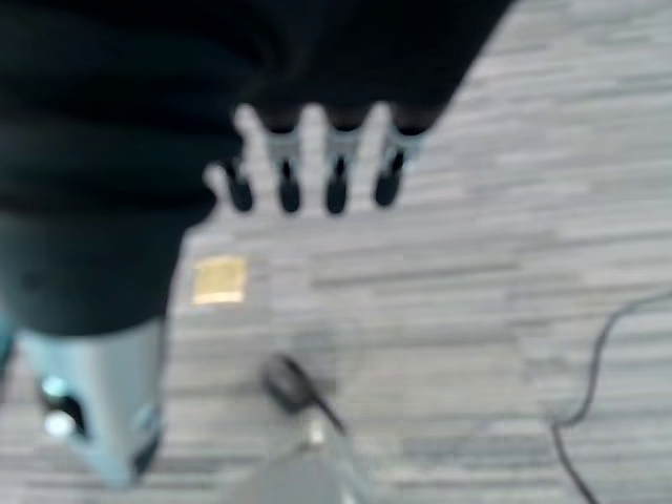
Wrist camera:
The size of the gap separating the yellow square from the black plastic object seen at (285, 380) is 4.8 inches.
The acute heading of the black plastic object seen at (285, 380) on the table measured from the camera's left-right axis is 42°.
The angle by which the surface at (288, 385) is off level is 2°.
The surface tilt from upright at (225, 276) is 89°.
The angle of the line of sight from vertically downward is 27°.
